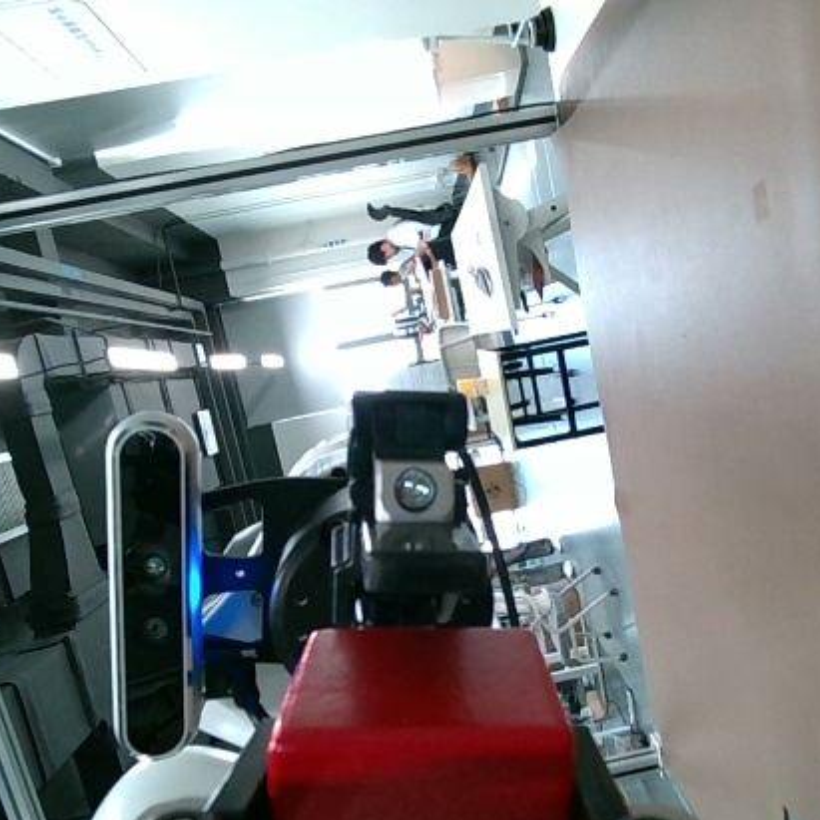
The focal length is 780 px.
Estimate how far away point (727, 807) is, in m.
1.070
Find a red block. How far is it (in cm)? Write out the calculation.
Location: (423, 767)
Endpoints: (270, 793), (571, 793)
Apparent span = 571 - 270 = 301 px
Physical span ≈ 4.9 cm
Distance from the camera = focal length * physical span / apparent span = 780 * 4.9 / 301 = 12.7 cm
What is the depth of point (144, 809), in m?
0.398
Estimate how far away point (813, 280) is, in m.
0.582
